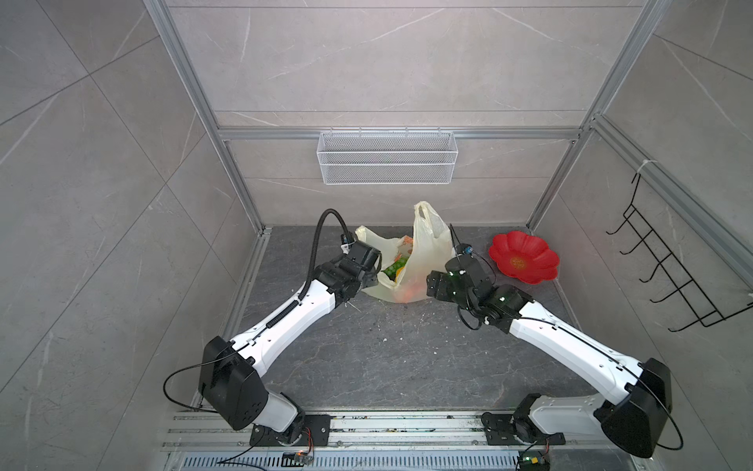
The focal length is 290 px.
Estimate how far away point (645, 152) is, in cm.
74.0
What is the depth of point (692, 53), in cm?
63.0
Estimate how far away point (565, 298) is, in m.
1.068
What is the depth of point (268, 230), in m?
1.248
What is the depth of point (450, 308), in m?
0.983
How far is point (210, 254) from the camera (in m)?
0.922
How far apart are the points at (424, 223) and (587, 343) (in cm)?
45.0
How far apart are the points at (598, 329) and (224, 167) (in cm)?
135.8
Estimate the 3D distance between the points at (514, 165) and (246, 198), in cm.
102.2
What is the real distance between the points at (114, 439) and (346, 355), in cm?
53.7
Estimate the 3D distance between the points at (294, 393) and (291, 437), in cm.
16.3
